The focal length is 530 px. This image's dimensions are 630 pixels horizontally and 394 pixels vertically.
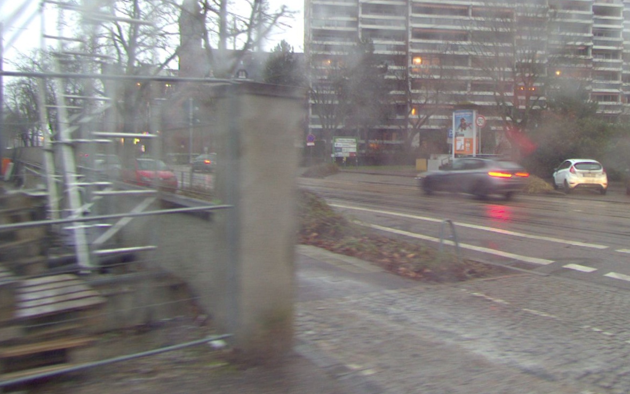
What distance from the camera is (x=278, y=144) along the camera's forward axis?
68843 mm

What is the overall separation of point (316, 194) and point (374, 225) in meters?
1.50

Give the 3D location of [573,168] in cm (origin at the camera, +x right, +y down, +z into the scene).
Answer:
(1106, -112, 2154)

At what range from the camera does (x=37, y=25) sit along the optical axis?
7925 mm

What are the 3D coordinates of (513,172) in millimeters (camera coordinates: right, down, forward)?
(6896, -804, 17631)

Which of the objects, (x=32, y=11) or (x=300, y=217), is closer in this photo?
(x=32, y=11)

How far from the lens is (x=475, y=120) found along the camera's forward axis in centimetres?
2496

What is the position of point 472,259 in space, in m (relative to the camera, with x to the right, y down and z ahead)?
(2.59, 0.98, 8.44)

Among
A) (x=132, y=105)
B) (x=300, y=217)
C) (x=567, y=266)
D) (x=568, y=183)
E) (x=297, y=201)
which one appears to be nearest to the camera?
(x=567, y=266)

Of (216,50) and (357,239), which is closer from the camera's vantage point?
(357,239)

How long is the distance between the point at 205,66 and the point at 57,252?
10.1 metres

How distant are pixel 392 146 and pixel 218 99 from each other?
44.5 m

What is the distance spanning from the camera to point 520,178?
58.3 ft

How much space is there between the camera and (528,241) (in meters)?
9.74

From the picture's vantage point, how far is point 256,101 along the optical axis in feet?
210

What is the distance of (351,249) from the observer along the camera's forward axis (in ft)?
28.3

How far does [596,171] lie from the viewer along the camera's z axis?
21300 millimetres

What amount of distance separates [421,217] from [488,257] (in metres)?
4.27

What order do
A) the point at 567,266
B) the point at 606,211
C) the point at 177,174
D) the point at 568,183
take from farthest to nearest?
the point at 568,183 → the point at 606,211 → the point at 567,266 → the point at 177,174

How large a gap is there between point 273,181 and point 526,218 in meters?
6.20

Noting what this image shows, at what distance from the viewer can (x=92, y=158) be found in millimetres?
9569

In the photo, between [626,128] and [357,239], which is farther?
[626,128]

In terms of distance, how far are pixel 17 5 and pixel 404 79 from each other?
1874 inches
